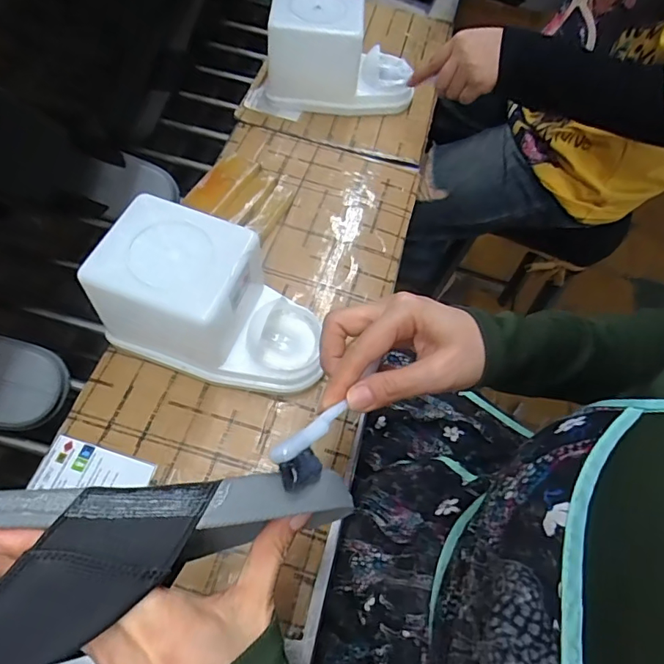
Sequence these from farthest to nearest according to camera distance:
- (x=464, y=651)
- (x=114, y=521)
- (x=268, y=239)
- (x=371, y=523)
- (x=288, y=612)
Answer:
(x=268, y=239), (x=371, y=523), (x=288, y=612), (x=464, y=651), (x=114, y=521)

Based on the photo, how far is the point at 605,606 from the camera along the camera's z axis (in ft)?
0.621

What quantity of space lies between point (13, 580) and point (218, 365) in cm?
24.1

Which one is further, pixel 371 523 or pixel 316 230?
pixel 316 230

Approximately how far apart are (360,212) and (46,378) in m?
0.358

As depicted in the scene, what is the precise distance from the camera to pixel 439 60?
57.6 centimetres

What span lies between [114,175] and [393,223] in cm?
32.9

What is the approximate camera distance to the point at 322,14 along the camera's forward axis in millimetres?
585

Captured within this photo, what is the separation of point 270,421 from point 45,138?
47.4cm

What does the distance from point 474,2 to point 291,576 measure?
2.829 feet

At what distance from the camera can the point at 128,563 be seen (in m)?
0.203

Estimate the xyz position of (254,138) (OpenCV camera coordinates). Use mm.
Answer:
(-96, -240, 611)

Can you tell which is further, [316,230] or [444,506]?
[316,230]

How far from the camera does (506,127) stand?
792 millimetres

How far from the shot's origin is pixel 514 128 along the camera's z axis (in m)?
0.793

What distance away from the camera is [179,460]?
0.403 m

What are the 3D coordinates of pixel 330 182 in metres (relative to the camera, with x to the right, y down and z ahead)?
(-0.002, -0.176, 0.577)

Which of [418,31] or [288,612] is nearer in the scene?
[288,612]

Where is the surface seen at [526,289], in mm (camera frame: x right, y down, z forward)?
(595, -131, 1508)

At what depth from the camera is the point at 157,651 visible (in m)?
0.203

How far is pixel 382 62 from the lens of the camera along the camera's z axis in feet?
2.112

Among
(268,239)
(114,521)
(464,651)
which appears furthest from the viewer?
(268,239)

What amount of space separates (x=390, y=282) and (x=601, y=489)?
1.073 feet
